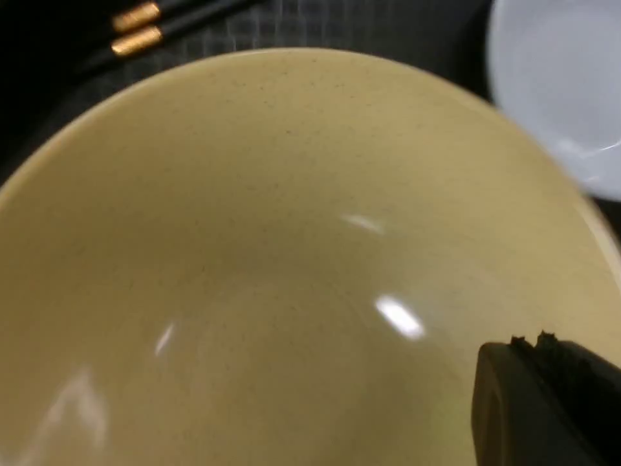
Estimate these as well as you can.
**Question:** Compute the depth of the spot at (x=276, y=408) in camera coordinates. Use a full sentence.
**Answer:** Seen from the camera, the spot at (x=276, y=408) lies at a depth of 24.6 cm.

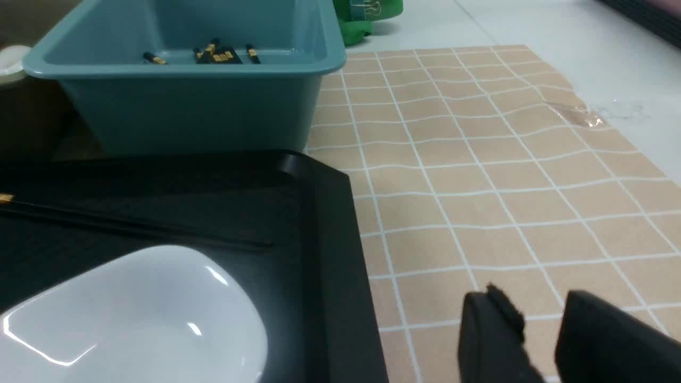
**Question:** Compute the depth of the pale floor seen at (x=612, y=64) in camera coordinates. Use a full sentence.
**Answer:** Seen from the camera, the pale floor seen at (x=612, y=64) lies at a depth of 56.5 cm.

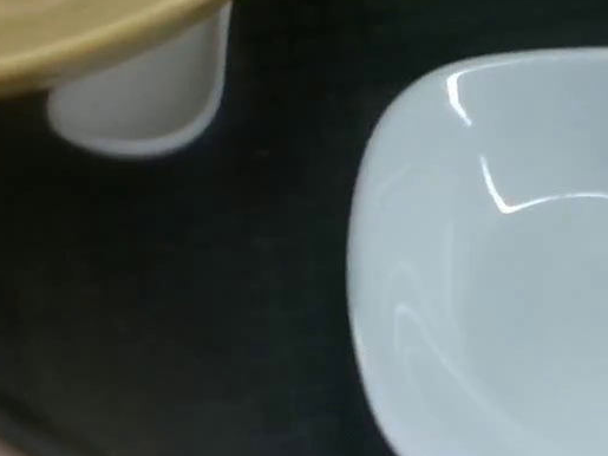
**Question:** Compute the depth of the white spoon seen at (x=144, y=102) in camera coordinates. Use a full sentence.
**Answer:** Seen from the camera, the white spoon seen at (x=144, y=102) lies at a depth of 29.8 cm.

